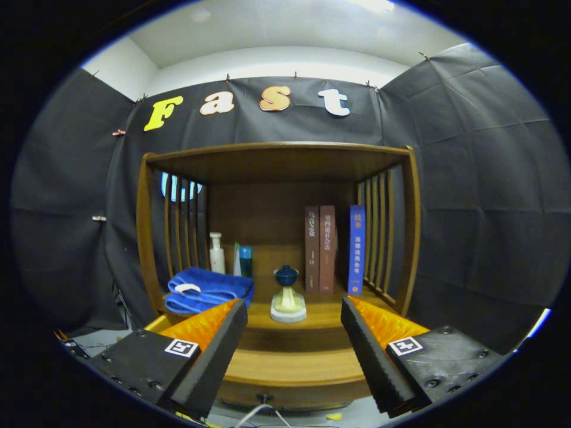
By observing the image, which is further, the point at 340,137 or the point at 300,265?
the point at 340,137

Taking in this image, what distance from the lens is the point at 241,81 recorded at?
109.8cm

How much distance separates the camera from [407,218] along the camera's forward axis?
0.323m

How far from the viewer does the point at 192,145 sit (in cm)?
103.0

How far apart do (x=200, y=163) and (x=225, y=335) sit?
0.402m

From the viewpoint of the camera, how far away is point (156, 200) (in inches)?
37.91

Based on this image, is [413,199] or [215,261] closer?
[413,199]

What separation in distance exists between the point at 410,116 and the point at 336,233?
1.047 meters

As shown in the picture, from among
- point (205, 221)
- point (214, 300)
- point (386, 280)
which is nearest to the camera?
point (214, 300)

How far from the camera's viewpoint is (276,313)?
34.2 cm

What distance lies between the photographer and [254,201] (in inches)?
26.15

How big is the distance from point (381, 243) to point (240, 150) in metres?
0.396

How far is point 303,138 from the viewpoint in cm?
105.8

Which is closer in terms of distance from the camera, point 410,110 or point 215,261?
point 215,261

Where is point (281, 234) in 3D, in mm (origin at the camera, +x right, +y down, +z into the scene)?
(-13, 78, 657)

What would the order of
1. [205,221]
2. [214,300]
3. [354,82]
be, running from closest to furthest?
[214,300] < [205,221] < [354,82]

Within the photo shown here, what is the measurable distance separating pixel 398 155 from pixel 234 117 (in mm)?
1072

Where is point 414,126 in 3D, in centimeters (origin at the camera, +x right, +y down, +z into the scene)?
(75.4, -60.9, 86.3)

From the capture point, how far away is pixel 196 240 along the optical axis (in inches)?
22.12

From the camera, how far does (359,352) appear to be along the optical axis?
3.03 inches

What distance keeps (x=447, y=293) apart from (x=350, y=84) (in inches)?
67.14

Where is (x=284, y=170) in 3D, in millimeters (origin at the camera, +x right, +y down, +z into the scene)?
(-5, -130, 499)

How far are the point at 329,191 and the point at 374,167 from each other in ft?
0.787
